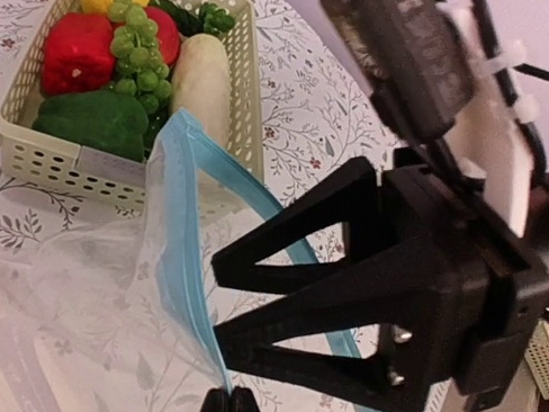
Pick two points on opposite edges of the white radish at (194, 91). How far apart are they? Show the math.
Real size ≈ 5.4 cm
Endpoints: (173, 91), (230, 91)
Size in pixels = 230 - 173 = 57 px
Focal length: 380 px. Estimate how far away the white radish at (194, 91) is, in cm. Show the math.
Distance = focal length · real size / size in pixels = 380 · 5.4 / 57 = 36.0 cm
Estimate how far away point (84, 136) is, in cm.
26.0
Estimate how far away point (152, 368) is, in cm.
28.2
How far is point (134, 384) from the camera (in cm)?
26.9
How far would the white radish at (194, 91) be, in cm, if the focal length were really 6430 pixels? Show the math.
Distance = focal length · real size / size in pixels = 6430 · 5.4 / 57 = 609.2 cm
